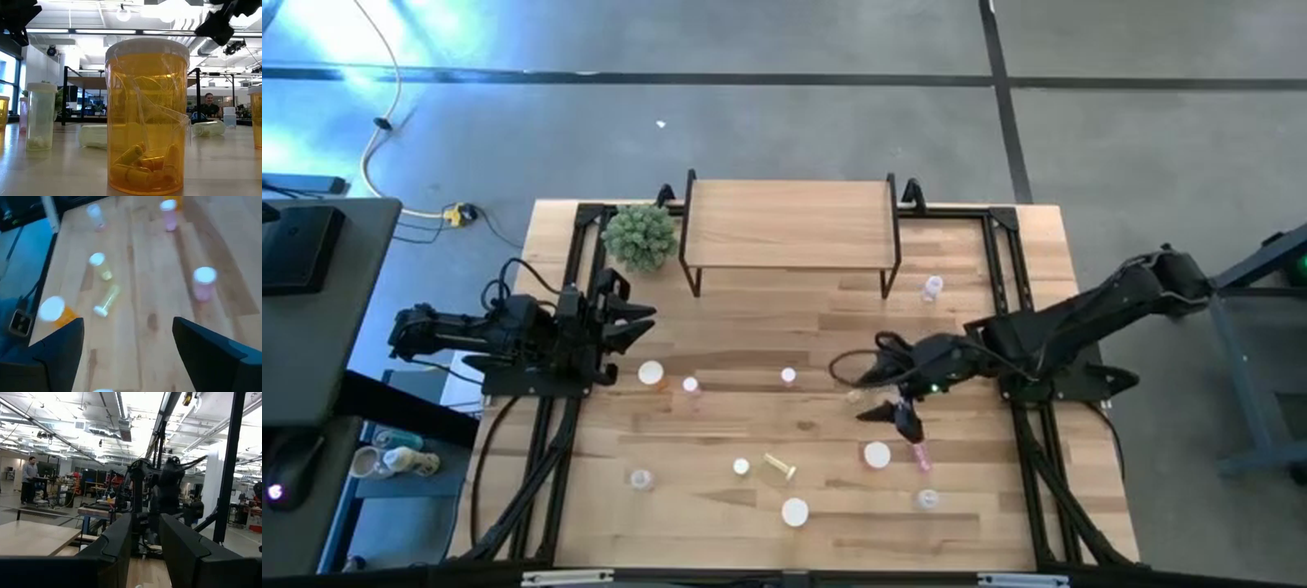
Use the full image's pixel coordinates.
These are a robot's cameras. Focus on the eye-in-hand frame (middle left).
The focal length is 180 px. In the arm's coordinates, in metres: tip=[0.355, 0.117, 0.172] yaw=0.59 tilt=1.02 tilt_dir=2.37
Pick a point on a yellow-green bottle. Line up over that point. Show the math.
Yellow-green bottle: at (108, 299)
Where the gripper would land: (164, 378)
Offset right in the picture ≈ -0.079 m
Offset up in the picture ≈ 0.139 m
Picture right, in the arm's axes = (cos(yaw), sin(yaw)) = (cos(0.59), sin(0.59)) = (0.831, 0.556)
Picture up, in the arm's axes = (-sin(yaw), cos(yaw)) = (-0.556, 0.831)
Move = offset right * picture right + offset up * picture up = -0.079 * (0.831, 0.556) + 0.139 * (-0.556, 0.831) = (-0.143, 0.072) m
Goal = tip + move = (0.355, 0.117) + (-0.143, 0.072) = (0.212, 0.189) m
Distance to move = sqrt((-0.143)^2 + 0.072^2) = 0.160 m
Lined up already (within 0.02 m)? 0.160 >= 0.02, so no
